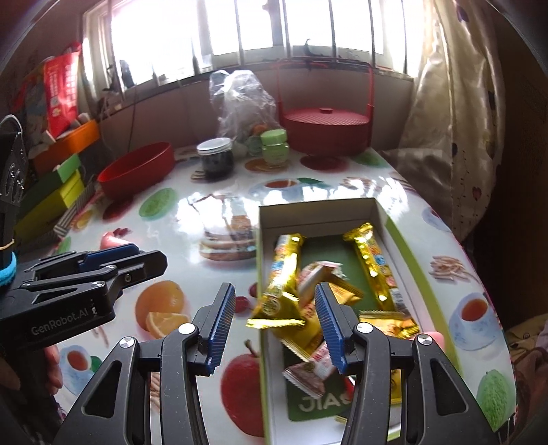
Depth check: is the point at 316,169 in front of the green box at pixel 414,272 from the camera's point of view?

no

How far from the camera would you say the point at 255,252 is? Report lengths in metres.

about 0.239 m

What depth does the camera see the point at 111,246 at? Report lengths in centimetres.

about 22.4 cm

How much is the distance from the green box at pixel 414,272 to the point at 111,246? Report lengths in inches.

about 14.1 in

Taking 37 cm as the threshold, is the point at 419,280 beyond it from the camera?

no

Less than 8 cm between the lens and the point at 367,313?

no

